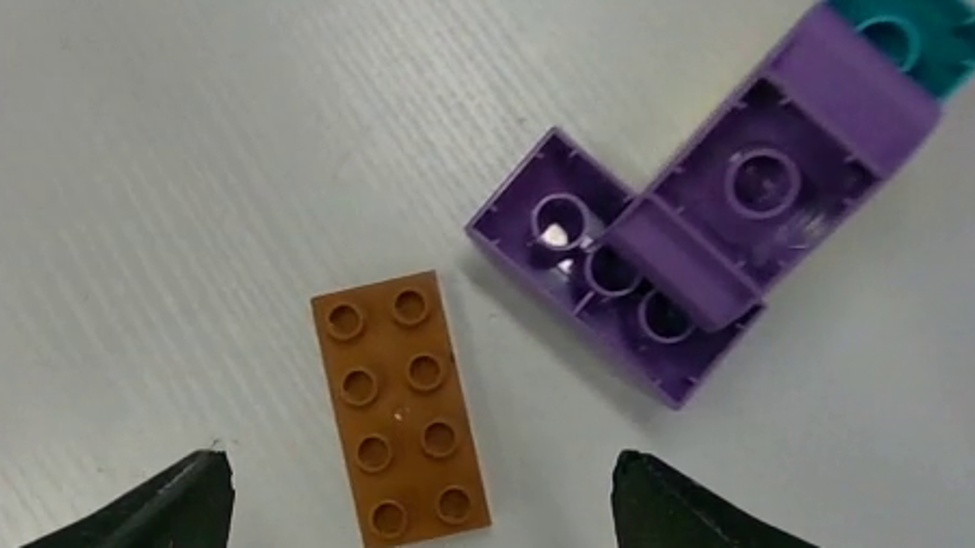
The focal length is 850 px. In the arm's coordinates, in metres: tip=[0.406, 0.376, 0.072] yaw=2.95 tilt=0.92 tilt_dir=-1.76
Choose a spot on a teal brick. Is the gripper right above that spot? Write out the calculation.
Teal brick: at (917, 14)
Spot straight below the gripper: (422, 453)
Offset right in the picture: about 0.096 m
Offset up in the picture: about 0.086 m
Picture right, in the arm's axes = (cos(yaw), sin(yaw)) = (cos(2.95), sin(2.95)) = (-0.982, 0.190)
Picture up, in the arm's axes = (-sin(yaw), cos(yaw)) = (-0.190, -0.982)
Move = offset right * picture right + offset up * picture up = 0.096 * (-0.982, 0.190) + 0.086 * (-0.190, -0.982) = (-0.111, -0.066) m
Target = tip + move = (0.406, 0.376) + (-0.111, -0.066) = (0.295, 0.310) m
Length of the move = sqrt((-0.111)^2 + (-0.066)^2) = 0.129 m
Lined up (within 0.02 m)? 0.129 >= 0.02, so no
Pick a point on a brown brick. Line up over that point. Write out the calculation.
Brown brick: at (400, 413)
Spot straight below the gripper: (422, 453)
Offset right in the picture: about -0.005 m
Offset up in the picture: about 0.010 m
Picture right, in the arm's axes = (cos(yaw), sin(yaw)) = (cos(2.95), sin(2.95)) = (-0.982, 0.190)
Picture up, in the arm's axes = (-sin(yaw), cos(yaw)) = (-0.190, -0.982)
Move = offset right * picture right + offset up * picture up = -0.005 * (-0.982, 0.190) + 0.010 * (-0.190, -0.982) = (0.003, -0.011) m
Target = tip + move = (0.406, 0.376) + (0.003, -0.011) = (0.409, 0.365) m
Length of the move = sqrt(0.003^2 + (-0.011)^2) = 0.011 m
Lined up before the move (within 0.02 m)? 0.011 < 0.02, so yes
